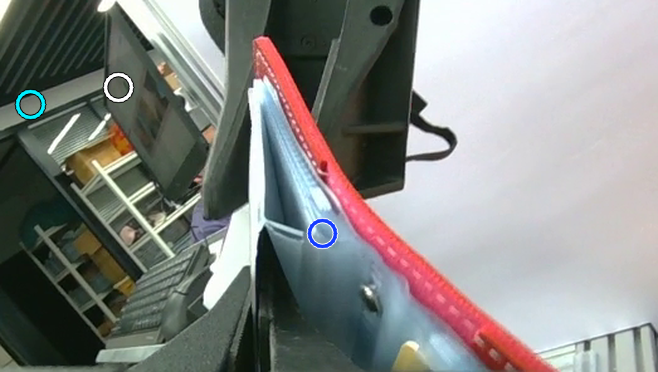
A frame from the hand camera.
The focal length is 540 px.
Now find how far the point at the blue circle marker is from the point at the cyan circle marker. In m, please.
4.94 m
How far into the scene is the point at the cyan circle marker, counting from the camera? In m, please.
4.33 m
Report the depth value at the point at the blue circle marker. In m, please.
0.12 m
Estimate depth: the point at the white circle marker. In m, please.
0.75 m
